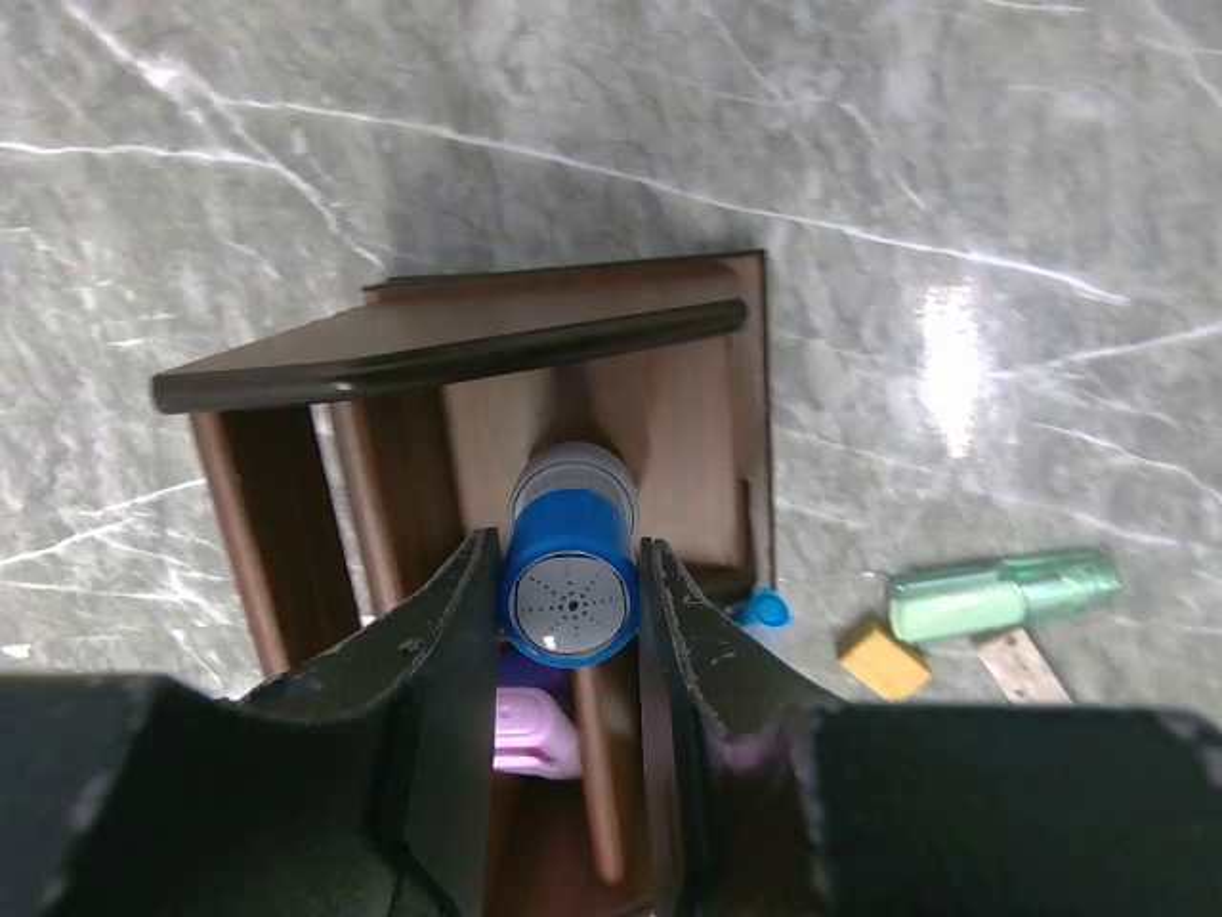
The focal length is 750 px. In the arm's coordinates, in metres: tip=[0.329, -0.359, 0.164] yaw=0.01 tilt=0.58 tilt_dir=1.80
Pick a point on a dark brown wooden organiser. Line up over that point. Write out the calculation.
Dark brown wooden organiser: at (659, 411)
Where the gripper would land: (578, 552)
Offset right in the picture ≈ 0.010 m
Offset up in the picture ≈ 0.014 m
Picture right, in the arm's axes = (cos(yaw), sin(yaw)) = (cos(0.01), sin(0.01)) = (1.000, 0.010)
Picture up, in the arm's axes = (-sin(yaw), cos(yaw)) = (-0.010, 1.000)
Move = offset right × picture right + offset up × picture up = 0.010 × (1.000, 0.010) + 0.014 × (-0.010, 1.000) = (0.010, 0.014) m
New position = tip + move = (0.329, -0.359) + (0.010, 0.014) = (0.339, -0.345) m
Length of the move = √(0.010² + 0.014²) = 0.017 m
Lined up before the move (within 0.02 m)? 0.017 < 0.02, so yes
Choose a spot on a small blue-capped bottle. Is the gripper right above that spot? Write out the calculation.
Small blue-capped bottle: at (568, 604)
Where the gripper would land: (578, 552)
Offset right in the picture ≈ 0.002 m
Offset up in the picture ≈ -0.003 m
Picture right, in the arm's axes = (cos(yaw), sin(yaw)) = (cos(0.01), sin(0.01)) = (1.000, 0.010)
Picture up, in the arm's axes = (-sin(yaw), cos(yaw)) = (-0.010, 1.000)
Move = offset right × picture right + offset up × picture up = 0.002 × (1.000, 0.010) + (-0.003) × (-0.010, 1.000) = (0.002, -0.003) m
New position = tip + move = (0.329, -0.359) + (0.002, -0.003) = (0.331, -0.362) m
Length of the move = √(0.002² + (-0.003)²) = 0.004 m
Lined up (within 0.02 m)? 0.004 < 0.02, so yes
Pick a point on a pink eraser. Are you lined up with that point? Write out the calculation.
Pink eraser: at (529, 738)
Where the gripper would land: (578, 552)
Offset right in the picture ≈ -0.015 m
Offset up in the picture ≈ -0.059 m
Picture right, in the arm's axes = (cos(yaw), sin(yaw)) = (cos(0.01), sin(0.01)) = (1.000, 0.010)
Picture up, in the arm's axes = (-sin(yaw), cos(yaw)) = (-0.010, 1.000)
Move = offset right × picture right + offset up × picture up = -0.015 × (1.000, 0.010) + (-0.059) × (-0.010, 1.000) = (-0.014, -0.059) m
New position = tip + move = (0.329, -0.359) + (-0.014, -0.059) = (0.315, -0.418) m
Length of the move = √((-0.014)² + (-0.059)²) = 0.061 m
Lined up (within 0.02 m)? 0.061 ≥ 0.02, so no
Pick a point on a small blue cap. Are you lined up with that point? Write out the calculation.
Small blue cap: at (764, 610)
Where the gripper would land: (578, 552)
Offset right in the picture ≈ 0.042 m
Offset up in the picture ≈ -0.038 m
Picture right, in the arm's axes = (cos(yaw), sin(yaw)) = (cos(0.01), sin(0.01)) = (1.000, 0.010)
Picture up, in the arm's axes = (-sin(yaw), cos(yaw)) = (-0.010, 1.000)
Move = offset right × picture right + offset up × picture up = 0.042 × (1.000, 0.010) + (-0.038) × (-0.010, 1.000) = (0.042, -0.038) m
New position = tip + move = (0.329, -0.359) + (0.042, -0.038) = (0.371, -0.397) m
Length of the move = √(0.042² + (-0.038)²) = 0.057 m
Lined up (within 0.02 m)? 0.057 ≥ 0.02, so no
